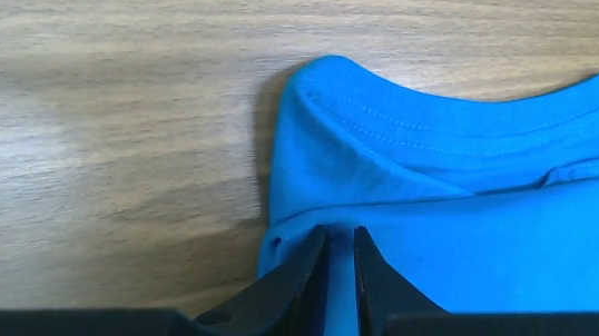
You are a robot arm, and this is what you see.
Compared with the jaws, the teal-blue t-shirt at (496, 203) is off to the right.
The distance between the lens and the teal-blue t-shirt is 18.4 centimetres.
